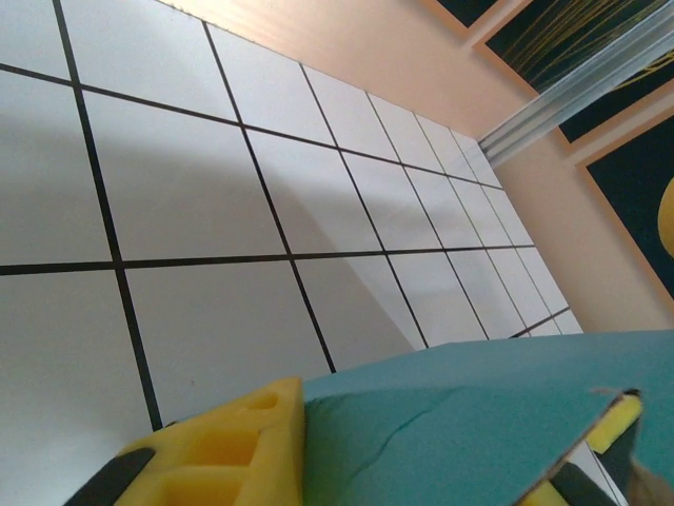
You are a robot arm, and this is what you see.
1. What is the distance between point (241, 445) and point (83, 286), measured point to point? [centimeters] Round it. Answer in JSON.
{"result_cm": 13}
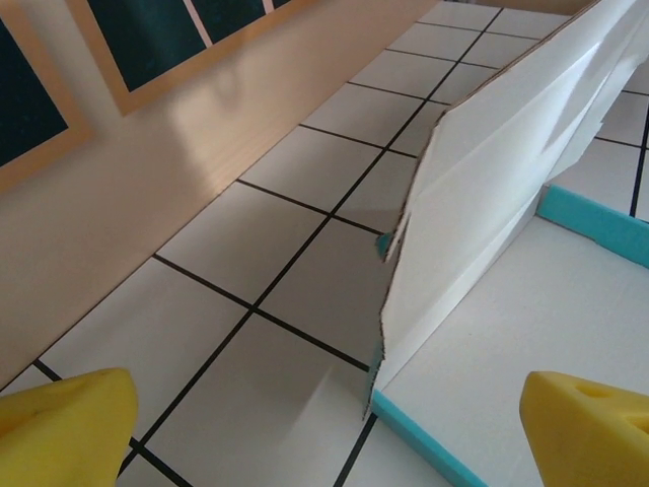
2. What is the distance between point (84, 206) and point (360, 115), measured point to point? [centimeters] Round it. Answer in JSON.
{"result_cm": 28}
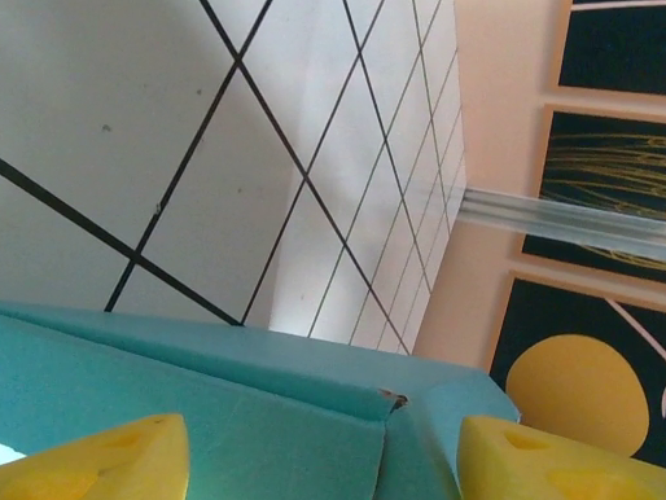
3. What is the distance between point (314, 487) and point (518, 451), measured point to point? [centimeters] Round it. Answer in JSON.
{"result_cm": 4}
